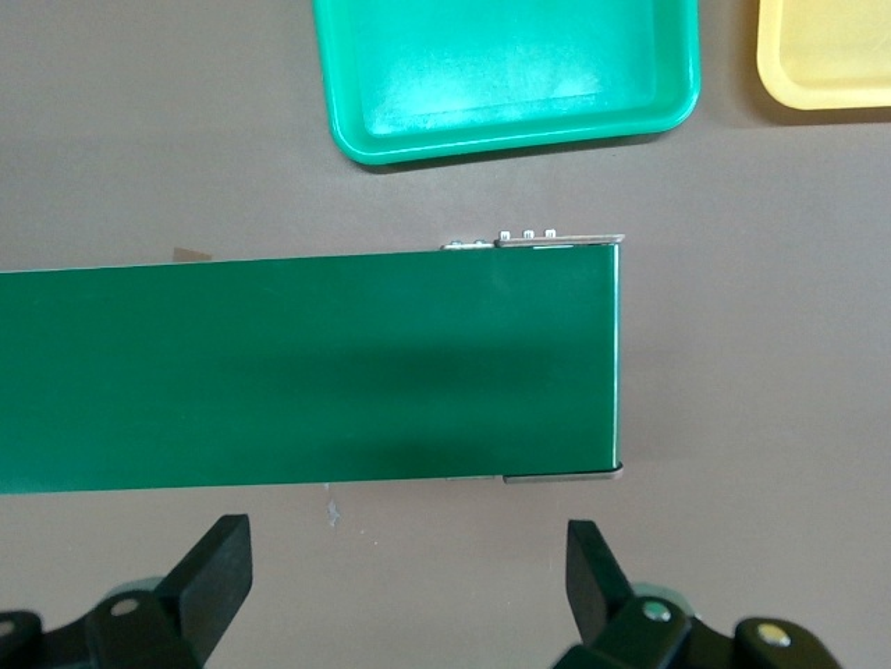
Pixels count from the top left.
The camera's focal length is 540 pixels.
The scene depth at the green tray located at column 428, row 80 is 38.3 centimetres.
For the jaws to point directly at the green tray located at column 428, row 80, the camera frame direction is up.
